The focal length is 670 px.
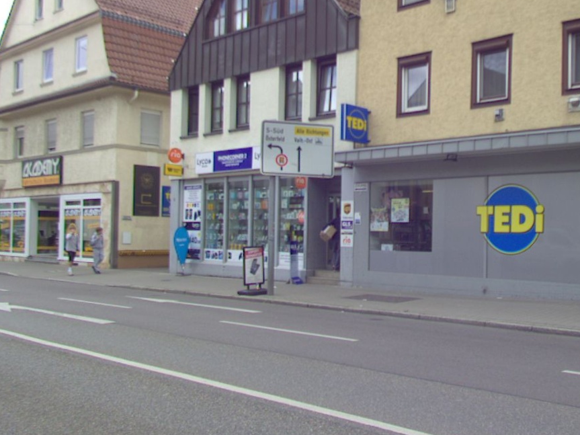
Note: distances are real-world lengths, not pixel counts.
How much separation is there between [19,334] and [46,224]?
97.5ft

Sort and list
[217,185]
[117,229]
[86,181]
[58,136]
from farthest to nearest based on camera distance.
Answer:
[58,136]
[86,181]
[117,229]
[217,185]

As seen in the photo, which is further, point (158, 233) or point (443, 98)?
point (158, 233)

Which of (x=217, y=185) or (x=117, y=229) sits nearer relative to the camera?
(x=217, y=185)

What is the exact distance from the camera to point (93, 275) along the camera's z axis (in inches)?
1009

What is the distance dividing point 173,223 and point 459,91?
12105 millimetres

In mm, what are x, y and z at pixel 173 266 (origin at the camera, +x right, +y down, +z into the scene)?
(-3998, 1649, 23977)

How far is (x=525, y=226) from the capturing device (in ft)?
45.8

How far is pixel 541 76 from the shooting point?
13845mm

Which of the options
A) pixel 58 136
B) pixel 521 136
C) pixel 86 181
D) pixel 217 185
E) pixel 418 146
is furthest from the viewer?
pixel 58 136

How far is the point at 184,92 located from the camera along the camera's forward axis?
939 inches

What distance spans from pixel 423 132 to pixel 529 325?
22.2ft

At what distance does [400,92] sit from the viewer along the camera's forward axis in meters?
16.8

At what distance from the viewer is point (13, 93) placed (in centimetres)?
3454

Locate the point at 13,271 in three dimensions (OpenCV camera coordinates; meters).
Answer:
(-10.94, 2.12, 28.17)

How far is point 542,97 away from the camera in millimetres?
13811

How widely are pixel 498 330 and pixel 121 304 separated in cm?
823

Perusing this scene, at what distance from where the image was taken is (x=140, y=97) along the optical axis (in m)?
27.6

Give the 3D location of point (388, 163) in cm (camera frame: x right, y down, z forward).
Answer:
(247, -129, 1649)

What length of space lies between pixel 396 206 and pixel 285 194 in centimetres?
434

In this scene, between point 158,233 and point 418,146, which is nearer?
point 418,146

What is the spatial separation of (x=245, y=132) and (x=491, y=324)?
39.6 feet

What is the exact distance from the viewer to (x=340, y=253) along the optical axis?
18.7m
